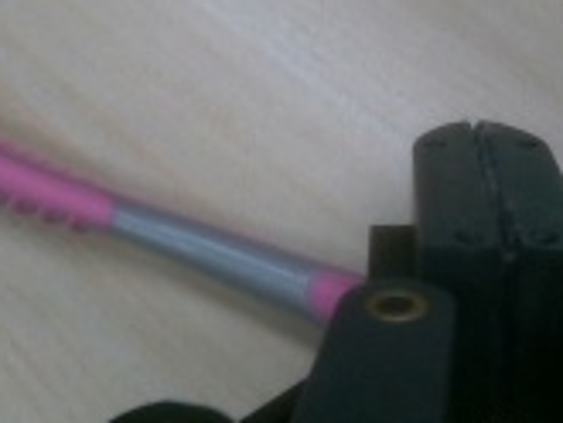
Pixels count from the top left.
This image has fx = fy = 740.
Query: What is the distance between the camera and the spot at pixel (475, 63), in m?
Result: Around 0.127 m.
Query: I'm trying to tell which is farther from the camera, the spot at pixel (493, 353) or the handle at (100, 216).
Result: The handle at (100, 216), it's more distant.
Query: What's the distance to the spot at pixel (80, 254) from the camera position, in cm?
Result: 13.2 cm from the camera.
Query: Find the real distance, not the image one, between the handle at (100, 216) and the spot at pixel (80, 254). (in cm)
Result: About 0.9 cm apart.
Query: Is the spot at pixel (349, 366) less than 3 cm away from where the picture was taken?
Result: Nope
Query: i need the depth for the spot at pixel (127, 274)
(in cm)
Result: 13.0 cm from the camera.
